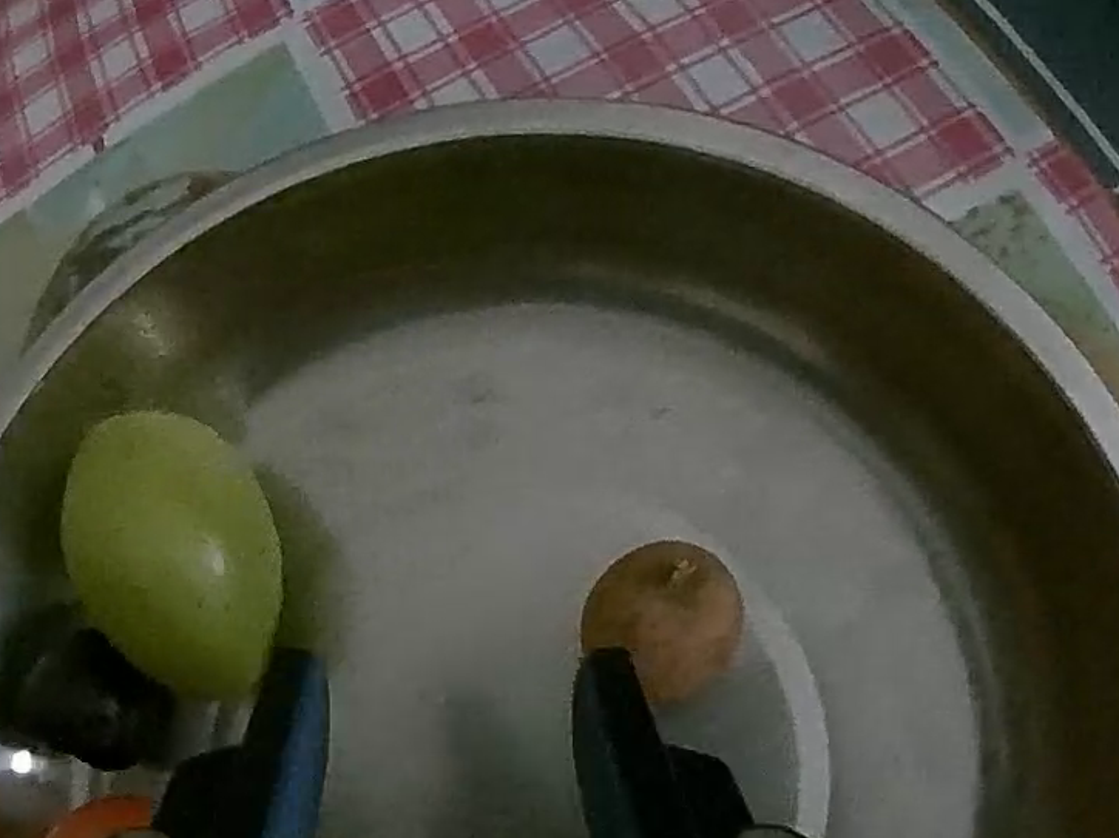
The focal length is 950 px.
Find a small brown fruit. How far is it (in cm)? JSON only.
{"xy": [664, 602], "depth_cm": 13.8}
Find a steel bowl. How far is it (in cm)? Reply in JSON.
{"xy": [493, 344], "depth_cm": 18.1}
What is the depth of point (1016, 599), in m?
0.136
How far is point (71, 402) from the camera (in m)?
0.174
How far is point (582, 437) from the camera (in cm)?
17.4
